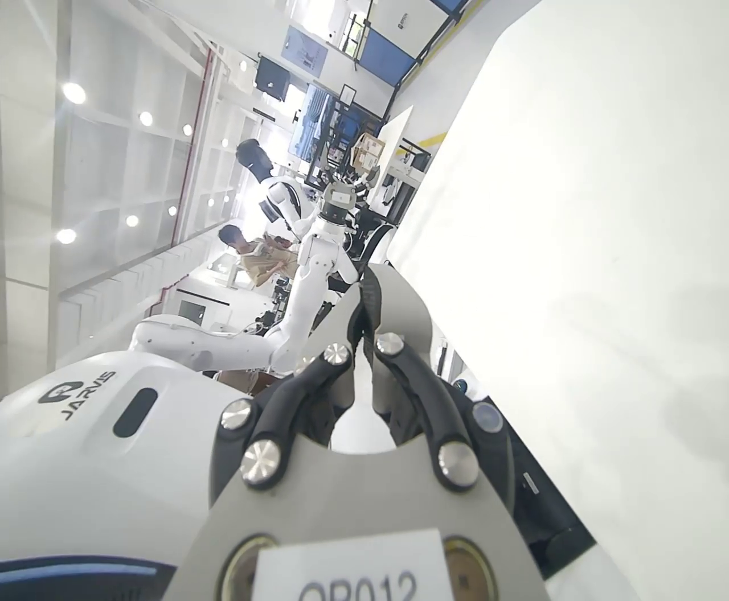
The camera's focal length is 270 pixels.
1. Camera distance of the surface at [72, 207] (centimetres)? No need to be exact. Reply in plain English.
In this image, the depth of the surface at [72, 207] is roughly 377 cm.
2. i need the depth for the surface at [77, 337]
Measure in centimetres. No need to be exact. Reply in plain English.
The z-distance from the camera to the surface at [77, 337] is 422 cm.
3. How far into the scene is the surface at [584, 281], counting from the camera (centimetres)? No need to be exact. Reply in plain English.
In this image, the depth of the surface at [584, 281] is roughly 24 cm.
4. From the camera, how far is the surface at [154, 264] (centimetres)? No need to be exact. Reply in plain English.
In this image, the depth of the surface at [154, 264] is roughly 514 cm.
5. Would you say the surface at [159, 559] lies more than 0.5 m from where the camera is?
Nope.
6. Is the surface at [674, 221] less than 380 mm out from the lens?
Yep.
